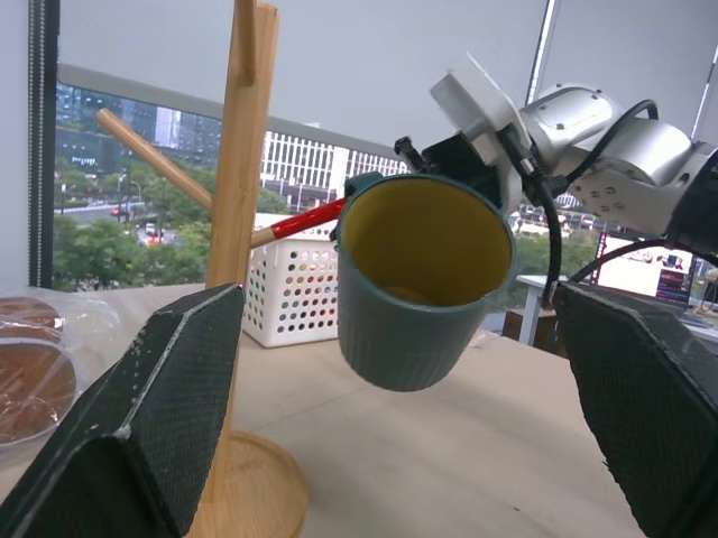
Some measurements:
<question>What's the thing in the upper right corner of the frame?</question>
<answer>A white and black robot arm</answer>
<question>depth from camera for pixel (451, 85)</question>
<answer>~209 mm.</answer>
<question>Need the farther of pixel (352, 448) and pixel (110, 74) from the camera.</question>
<answer>Pixel (110, 74).</answer>
<question>Checking: how far is pixel (230, 64) from my camera right now?</question>
<answer>~200 mm.</answer>
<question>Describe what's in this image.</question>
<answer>A dark green cup with a yellow inside hangs on a red-tipped peg of a wooden stand, with a robot arm beside it, black gripper fingers in the foreground, and a white basket on the table by a window overlooking a city.</answer>
<question>What's the camera's distance to the wooden mug tree at pixel (240, 224)?</question>
<answer>~221 mm.</answer>
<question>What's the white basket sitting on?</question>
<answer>The white basket is sitting on the light-coloured table.</answer>
